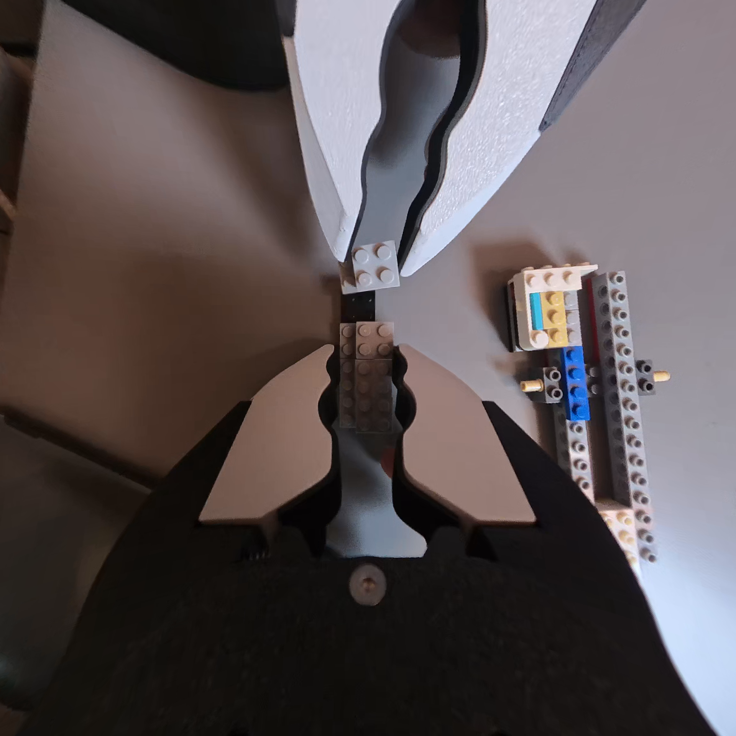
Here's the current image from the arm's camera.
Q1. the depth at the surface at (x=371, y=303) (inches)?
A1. 5.6

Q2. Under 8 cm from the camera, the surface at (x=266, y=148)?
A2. no

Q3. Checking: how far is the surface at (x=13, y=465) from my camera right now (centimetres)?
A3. 14.0

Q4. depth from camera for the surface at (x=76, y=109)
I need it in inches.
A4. 6.2

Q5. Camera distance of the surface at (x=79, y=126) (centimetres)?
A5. 15.6

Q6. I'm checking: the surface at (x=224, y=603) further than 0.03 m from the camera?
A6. yes

